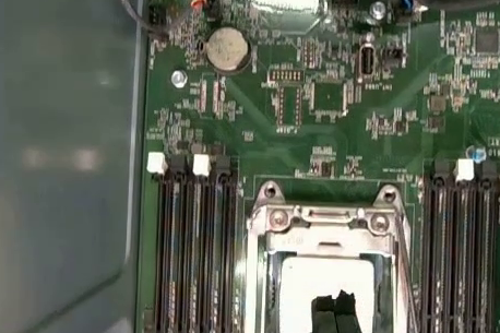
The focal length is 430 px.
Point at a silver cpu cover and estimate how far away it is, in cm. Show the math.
Location: (309, 250)
Edge pixels: (247, 269), (408, 269)
Apparent size = 408 − 247 = 161 px
True size ≈ 7.5 cm
Distance = focal length × true size / apparent size = 430 × 7.5 / 161 = 20.0 cm
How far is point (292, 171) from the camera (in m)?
0.205
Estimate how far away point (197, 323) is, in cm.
20.2
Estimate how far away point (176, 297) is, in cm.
20.3
